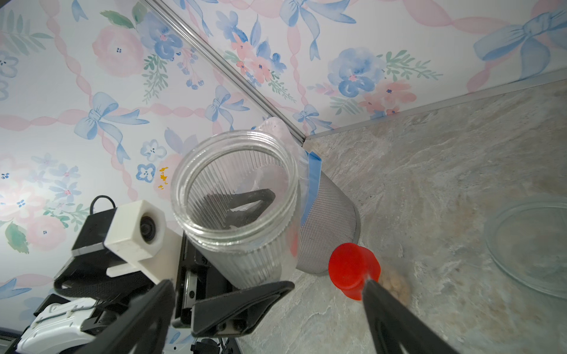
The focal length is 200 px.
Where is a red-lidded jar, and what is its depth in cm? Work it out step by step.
Pixel: (352, 269)
Edges: (336, 287), (370, 250)
Apparent size = sqrt((370 - 336)^2 + (287 - 250)^2) = 50 px
Physical size ≈ 7.0 cm
Depth = focal length * physical size / apparent size = 200 * 7.0 / 50 = 28.0 cm
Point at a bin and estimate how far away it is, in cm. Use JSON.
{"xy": [331, 220], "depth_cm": 40.2}
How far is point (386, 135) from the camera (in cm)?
53.8
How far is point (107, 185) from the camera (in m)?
0.624
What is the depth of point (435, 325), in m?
0.283
